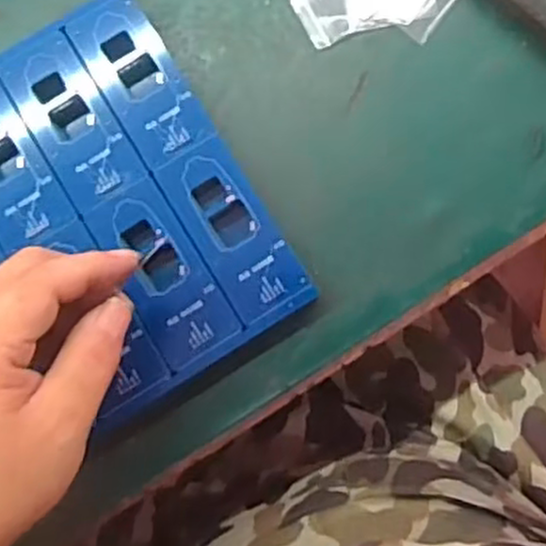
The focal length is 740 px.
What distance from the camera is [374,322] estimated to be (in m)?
0.391

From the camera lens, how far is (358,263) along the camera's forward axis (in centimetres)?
39.4

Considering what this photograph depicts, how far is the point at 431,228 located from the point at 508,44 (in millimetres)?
108

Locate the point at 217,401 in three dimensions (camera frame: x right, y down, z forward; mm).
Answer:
(-28, 64, 392)

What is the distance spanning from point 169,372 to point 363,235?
0.121m

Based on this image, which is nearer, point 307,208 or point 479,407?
point 307,208

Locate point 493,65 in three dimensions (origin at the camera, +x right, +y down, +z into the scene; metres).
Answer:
(0.119, -0.112, 0.387)

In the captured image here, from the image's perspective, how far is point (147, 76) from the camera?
1.248 ft

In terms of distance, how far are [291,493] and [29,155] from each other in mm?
254

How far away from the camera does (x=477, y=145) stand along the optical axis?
389 millimetres

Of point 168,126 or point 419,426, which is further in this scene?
point 419,426

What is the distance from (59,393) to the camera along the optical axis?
29.9 centimetres

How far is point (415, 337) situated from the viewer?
0.526m

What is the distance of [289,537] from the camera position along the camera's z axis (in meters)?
0.431

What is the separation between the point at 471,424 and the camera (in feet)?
1.678

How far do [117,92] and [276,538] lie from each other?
0.259 metres

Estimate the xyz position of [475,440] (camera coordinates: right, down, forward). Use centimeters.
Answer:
(13.6, 11.1, 51.1)

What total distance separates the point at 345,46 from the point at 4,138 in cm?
18.6

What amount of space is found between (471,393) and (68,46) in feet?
1.106

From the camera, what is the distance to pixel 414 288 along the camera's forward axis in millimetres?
391
